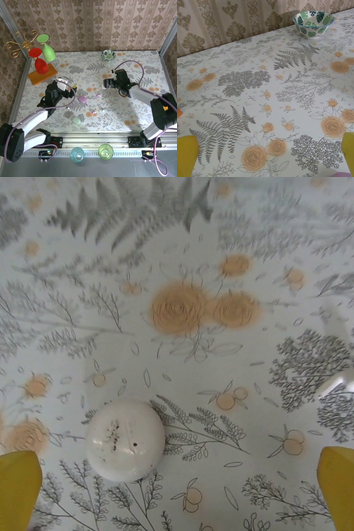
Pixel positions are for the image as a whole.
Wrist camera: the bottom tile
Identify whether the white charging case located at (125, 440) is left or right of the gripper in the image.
Left
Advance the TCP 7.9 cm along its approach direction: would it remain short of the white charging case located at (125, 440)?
No
